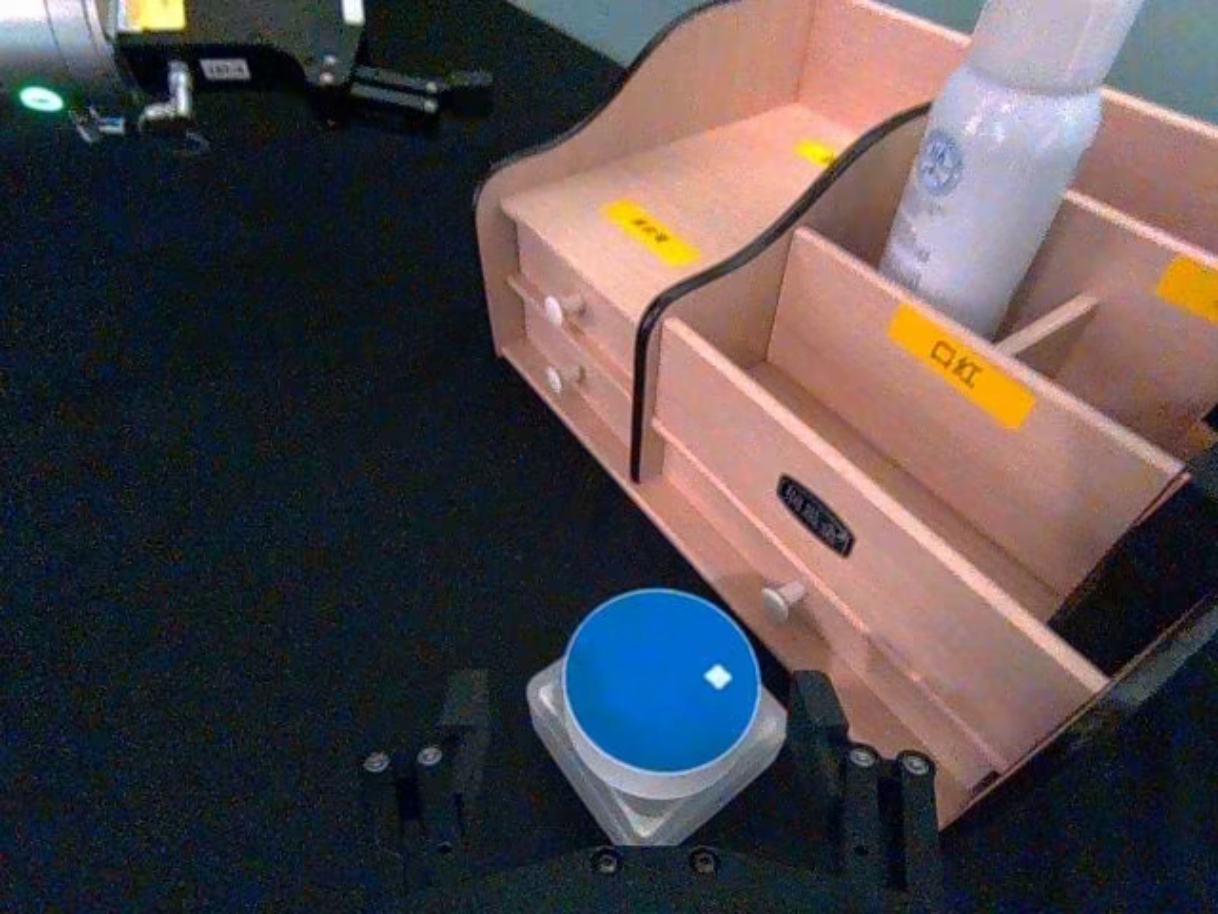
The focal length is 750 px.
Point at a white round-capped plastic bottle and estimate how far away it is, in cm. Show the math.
Pixel: (1013, 124)
Edge pixels: (934, 103), (1074, 173)
Size in the image = sqrt((1074 - 934)**2 + (173 - 103)**2) = 157 px
True size ~ 4.3 cm
Depth = focal length * true size / size in the image = 750 * 4.3 / 157 = 20.5 cm
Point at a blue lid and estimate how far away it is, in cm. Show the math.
Pixel: (661, 676)
Edge pixels: (564, 681), (758, 681)
Size in the image = 758 - 564 = 194 px
True size ~ 5.2 cm
Depth = focal length * true size / size in the image = 750 * 5.2 / 194 = 20.1 cm
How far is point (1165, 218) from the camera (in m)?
0.261
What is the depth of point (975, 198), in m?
0.213
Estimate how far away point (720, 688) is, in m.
0.200
